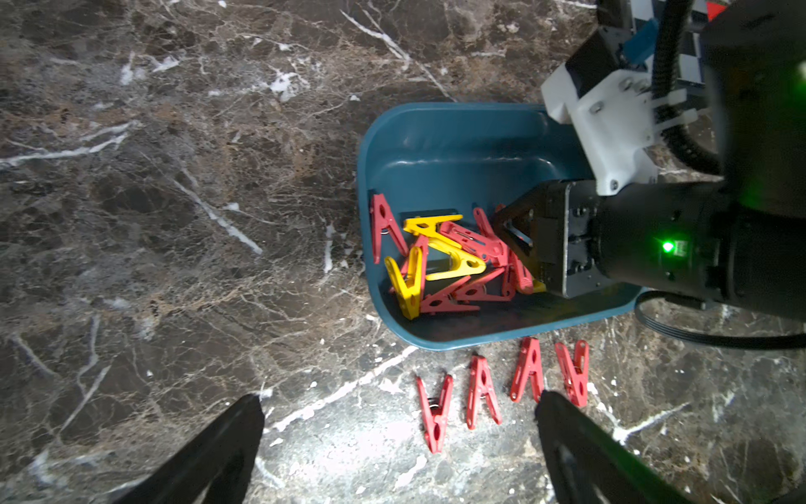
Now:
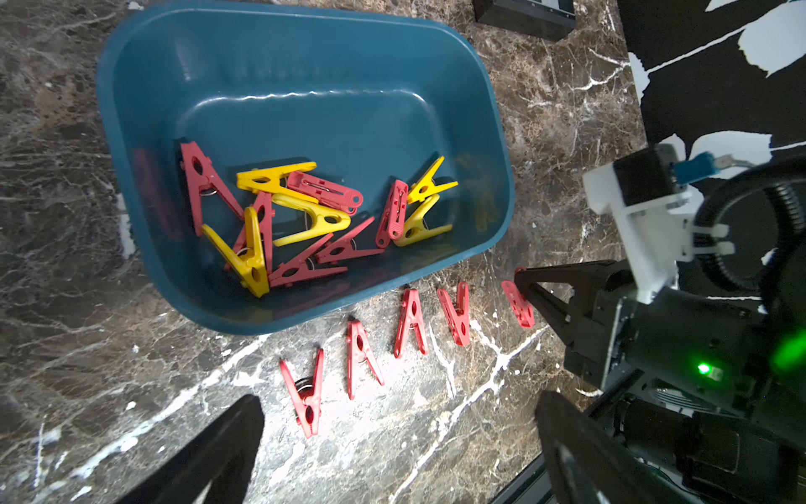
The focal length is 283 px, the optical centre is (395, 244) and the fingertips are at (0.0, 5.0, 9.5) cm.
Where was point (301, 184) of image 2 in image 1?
[451, 232]
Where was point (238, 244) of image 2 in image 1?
[402, 274]
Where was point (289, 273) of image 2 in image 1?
[435, 304]
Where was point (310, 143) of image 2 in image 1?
[459, 198]
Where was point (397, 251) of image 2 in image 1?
[522, 300]
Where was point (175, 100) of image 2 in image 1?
[373, 163]
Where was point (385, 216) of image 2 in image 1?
[511, 269]
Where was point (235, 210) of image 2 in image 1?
[402, 247]
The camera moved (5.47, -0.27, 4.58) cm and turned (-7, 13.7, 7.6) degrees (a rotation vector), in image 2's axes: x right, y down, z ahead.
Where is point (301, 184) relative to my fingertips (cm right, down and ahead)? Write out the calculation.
Match in image 1: (451, 232)
Lens distortion: small
Corrected for the turn = (451, 232) rotated by (7, -13.7, -7.6) degrees = (379, 195)
Parallax in x = 379 − 301 = 78 px
Pixels from centre = 379 − 395 = -16 px
Depth = (focal length × move right − pixels from centre × move ahead) / parallax = (283 × 5.47 − (-16) × 4.58) / 78 = (1548.01 − (-73.28)) / 78 = 1621.29 / 78 = 20.8 cm
Right of the camera ≈ -7.0 cm
Down from the camera ≈ -4.1 cm
Offset = (right, down, depth) − fingertips = (-7.0, -4.1, 20.8) − (0.0, 5.0, 9.5) = (-7.0, -9.1, 11.3) cm
Between the fingers? no
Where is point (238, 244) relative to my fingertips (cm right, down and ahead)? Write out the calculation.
Match in image 1: (402, 274)
Lens distortion: small
Corrected for the turn = (402, 274) rotated by (7, -13.7, -7.6) degrees = (335, 243)
Parallax in x = 335 − 238 = 97 px
Pixels from centre = 335 − 395 = -60 px
Depth = (focal length × move right − pixels from centre × move ahead) / parallax = (283 × 5.47 − (-60) × 4.58) / 97 = (1548.01 − (-274.8)) / 97 = 1822.81 / 97 = 18.8 cm
Right of the camera = (x − centre x) × depth / focal length = (238 − 395) × 18.8 / 283 = -10.4 cm
Down from the camera = (y − centre y) × depth / focal length = (244 − 244) × 18.8 / 283 = 0.0 cm
Offset = (right, down, depth) − fingertips = (-10.4, 0.0, 18.8) − (0.0, 5.0, 9.5) = (-10.4, -5.0, 9.3) cm
Between the fingers? no
